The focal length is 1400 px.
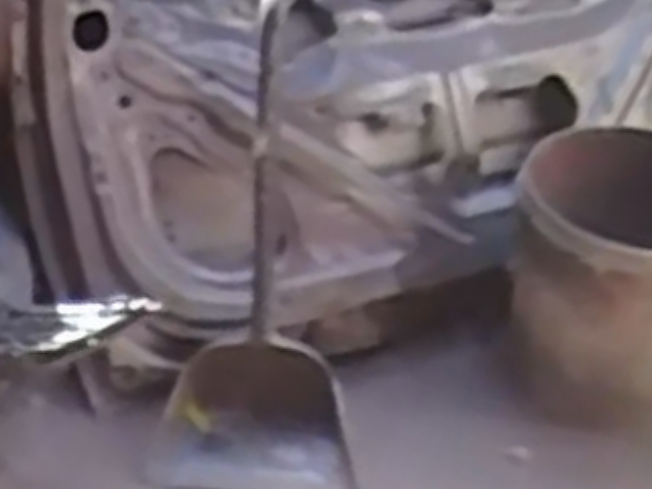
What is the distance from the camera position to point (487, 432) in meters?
1.891

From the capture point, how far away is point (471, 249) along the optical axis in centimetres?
198.5

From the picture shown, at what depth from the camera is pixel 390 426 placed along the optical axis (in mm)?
1897

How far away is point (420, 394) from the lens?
76.98 inches

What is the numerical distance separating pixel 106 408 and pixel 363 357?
0.379 meters

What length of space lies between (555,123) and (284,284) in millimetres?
470

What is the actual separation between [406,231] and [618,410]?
37.1 centimetres

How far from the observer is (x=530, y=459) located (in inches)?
73.53

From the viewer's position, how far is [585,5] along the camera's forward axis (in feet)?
7.049

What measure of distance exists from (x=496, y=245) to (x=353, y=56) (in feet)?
1.088

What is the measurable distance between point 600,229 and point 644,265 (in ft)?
0.438

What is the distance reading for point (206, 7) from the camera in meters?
1.901

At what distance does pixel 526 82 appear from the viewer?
2.002 meters

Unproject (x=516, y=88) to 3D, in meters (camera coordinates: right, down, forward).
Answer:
(0.261, -0.217, 2.003)

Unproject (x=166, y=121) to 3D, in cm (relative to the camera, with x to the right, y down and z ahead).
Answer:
(-21.4, -16.6, 187.3)

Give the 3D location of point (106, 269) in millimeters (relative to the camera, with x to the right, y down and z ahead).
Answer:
(-291, 34, 1852)

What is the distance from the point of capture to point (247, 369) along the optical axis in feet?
6.046
